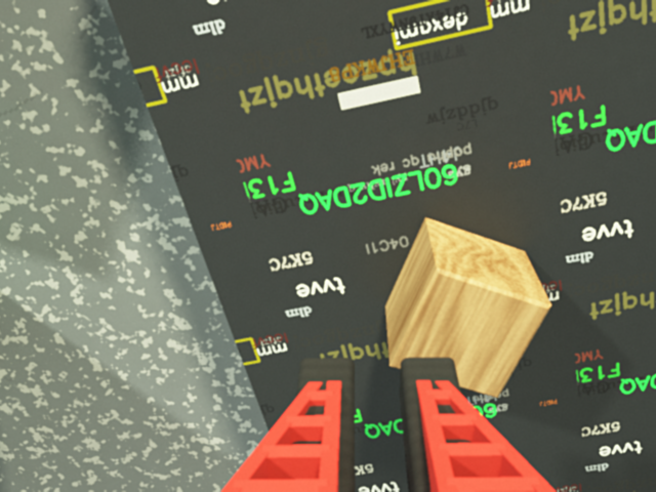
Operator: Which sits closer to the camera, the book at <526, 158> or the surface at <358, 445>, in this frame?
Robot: The book at <526, 158> is in front.
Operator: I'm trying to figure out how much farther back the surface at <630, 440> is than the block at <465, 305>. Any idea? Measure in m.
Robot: Roughly 0.051 meters.
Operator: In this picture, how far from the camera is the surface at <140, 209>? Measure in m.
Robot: 0.195 meters.
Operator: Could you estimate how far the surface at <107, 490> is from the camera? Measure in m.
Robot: Roughly 0.247 meters.
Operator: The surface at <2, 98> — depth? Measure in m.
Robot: 0.182 meters from the camera.
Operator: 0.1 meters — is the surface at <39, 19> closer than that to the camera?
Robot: no
